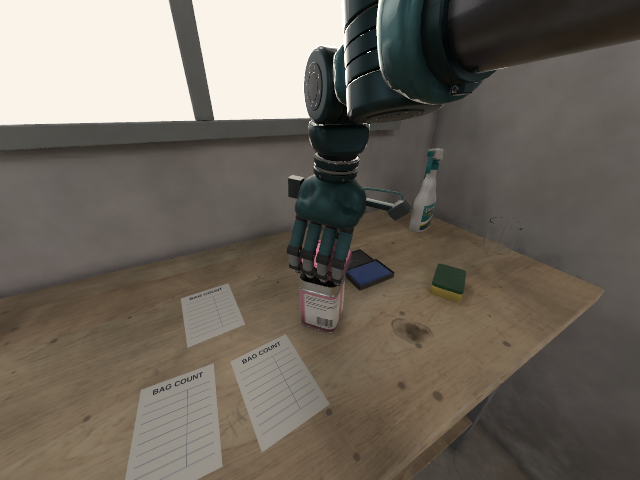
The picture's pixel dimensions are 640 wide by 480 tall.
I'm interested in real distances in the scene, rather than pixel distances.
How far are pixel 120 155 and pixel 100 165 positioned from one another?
0.149ft

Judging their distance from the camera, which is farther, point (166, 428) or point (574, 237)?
point (574, 237)

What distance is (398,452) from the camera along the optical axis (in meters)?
0.306

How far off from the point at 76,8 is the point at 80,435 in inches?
26.74

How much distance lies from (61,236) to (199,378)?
1.608ft

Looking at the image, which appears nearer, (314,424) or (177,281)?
(314,424)

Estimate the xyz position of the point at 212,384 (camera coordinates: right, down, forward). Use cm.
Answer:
(-16.9, 22.7, 37.9)

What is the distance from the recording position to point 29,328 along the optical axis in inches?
18.61

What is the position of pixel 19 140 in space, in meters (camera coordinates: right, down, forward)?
(-0.543, -0.180, 0.436)

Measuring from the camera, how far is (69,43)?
434 mm

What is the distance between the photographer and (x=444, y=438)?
86.3 centimetres

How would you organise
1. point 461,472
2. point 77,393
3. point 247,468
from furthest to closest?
point 461,472 → point 77,393 → point 247,468

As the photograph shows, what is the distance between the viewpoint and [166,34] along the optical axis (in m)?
0.488

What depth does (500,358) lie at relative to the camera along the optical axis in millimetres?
421

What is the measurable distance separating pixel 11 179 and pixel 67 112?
0.177m

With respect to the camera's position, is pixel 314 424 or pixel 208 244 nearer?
pixel 314 424

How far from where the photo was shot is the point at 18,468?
291 millimetres

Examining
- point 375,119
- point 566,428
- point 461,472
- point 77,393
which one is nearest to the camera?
point 375,119

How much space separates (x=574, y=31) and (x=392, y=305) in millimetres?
495

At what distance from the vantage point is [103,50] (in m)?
0.457

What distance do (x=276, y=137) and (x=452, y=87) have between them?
1.993 feet

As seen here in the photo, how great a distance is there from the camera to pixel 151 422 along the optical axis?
0.334 meters

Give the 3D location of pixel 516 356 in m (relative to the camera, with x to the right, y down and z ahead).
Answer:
(0.345, 0.205, 0.424)
